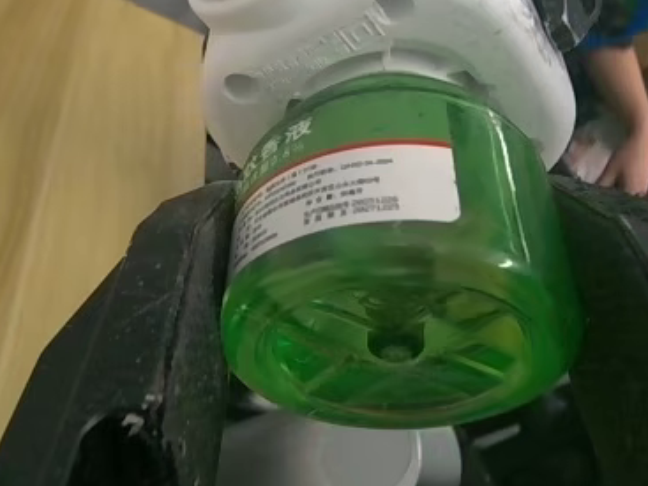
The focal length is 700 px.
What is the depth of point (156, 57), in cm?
53.5
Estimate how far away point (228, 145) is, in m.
0.111
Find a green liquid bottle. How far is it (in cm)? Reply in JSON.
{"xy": [401, 297], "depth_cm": 7.3}
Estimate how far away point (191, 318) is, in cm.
6.8
